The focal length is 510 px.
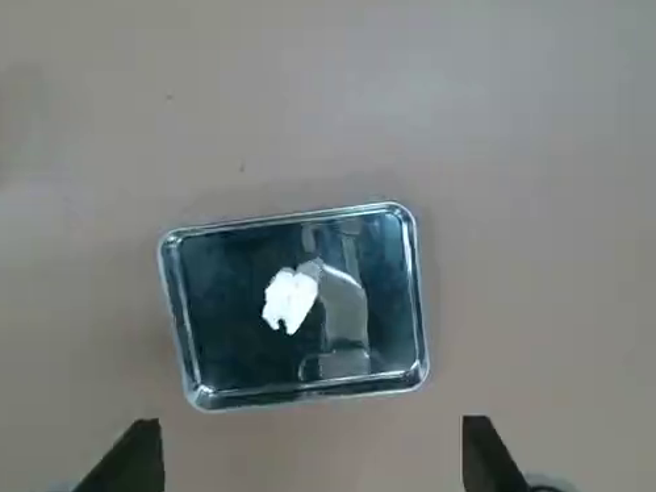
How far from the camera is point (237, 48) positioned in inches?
19.70

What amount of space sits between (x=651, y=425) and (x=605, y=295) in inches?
6.50

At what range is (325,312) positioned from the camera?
21.47 inches

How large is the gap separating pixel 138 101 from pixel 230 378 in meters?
0.306

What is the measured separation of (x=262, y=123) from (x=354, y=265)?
17.3 centimetres

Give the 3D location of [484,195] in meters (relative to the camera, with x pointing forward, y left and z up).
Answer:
(0.516, -0.161, 0.052)

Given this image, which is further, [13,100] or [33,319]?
[33,319]

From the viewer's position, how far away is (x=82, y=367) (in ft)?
1.885

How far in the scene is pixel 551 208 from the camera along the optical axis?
1.689 ft

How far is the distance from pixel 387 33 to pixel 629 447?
0.524m

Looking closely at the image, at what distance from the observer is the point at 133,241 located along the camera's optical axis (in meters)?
0.544

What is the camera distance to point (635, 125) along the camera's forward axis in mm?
494

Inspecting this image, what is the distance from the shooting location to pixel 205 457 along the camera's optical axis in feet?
1.931

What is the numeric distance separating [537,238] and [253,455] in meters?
0.397

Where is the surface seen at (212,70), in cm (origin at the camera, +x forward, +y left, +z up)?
(50.6, 11.4, 17.4)

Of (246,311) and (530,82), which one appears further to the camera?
(246,311)

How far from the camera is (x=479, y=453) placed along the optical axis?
0.119 metres

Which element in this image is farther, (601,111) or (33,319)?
(33,319)

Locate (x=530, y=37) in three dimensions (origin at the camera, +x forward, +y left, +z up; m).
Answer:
(0.484, -0.197, 0.203)

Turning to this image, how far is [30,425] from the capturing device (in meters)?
0.592

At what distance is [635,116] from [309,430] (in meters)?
0.478
